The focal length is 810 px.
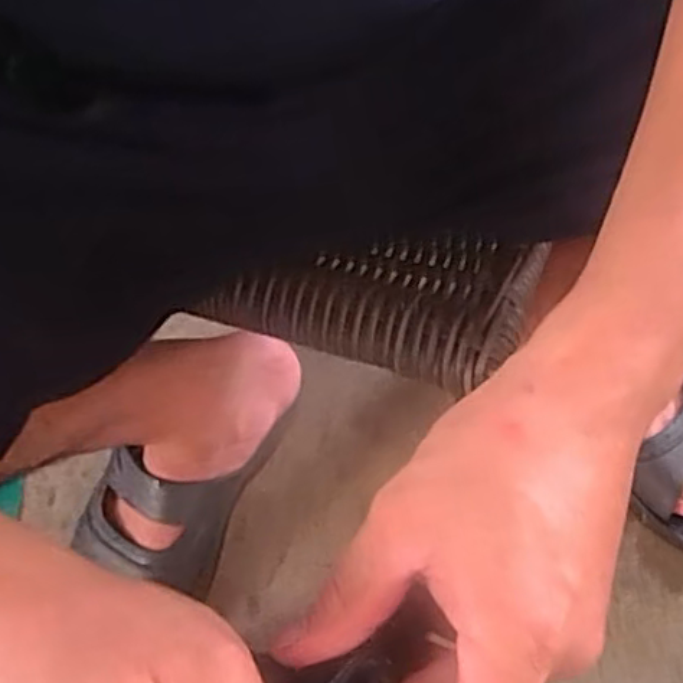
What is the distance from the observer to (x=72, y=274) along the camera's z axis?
1.469 feet

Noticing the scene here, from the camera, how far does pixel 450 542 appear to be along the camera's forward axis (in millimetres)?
236

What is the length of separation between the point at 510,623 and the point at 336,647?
6.6cm

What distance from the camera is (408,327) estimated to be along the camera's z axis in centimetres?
48.1

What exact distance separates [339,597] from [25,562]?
96mm

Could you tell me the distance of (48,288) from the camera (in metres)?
0.441

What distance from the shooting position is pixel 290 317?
1.680 ft

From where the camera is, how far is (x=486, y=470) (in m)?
0.237

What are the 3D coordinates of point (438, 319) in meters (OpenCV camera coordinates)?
(0.060, -0.011, 0.473)

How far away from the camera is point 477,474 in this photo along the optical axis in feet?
0.780

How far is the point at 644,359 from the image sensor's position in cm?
24.5

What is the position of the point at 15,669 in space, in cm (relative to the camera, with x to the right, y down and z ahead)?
(-9.1, 9.6, 24.8)

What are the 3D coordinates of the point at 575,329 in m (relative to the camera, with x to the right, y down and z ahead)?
(0.075, -0.004, 0.248)

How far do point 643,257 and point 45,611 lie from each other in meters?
0.211

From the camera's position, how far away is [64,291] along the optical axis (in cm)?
44.6
